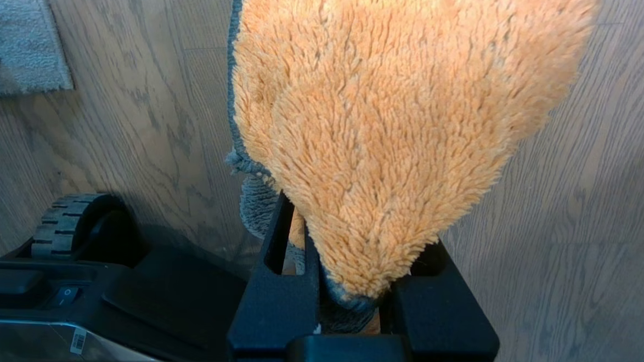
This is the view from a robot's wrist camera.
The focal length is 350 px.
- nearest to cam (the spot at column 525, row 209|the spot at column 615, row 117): The spot at column 615, row 117.
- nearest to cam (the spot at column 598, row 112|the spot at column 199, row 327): The spot at column 199, row 327.
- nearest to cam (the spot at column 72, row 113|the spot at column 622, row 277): The spot at column 72, row 113.
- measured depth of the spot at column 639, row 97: 43 cm.
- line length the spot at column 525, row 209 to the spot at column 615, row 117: 16 cm.
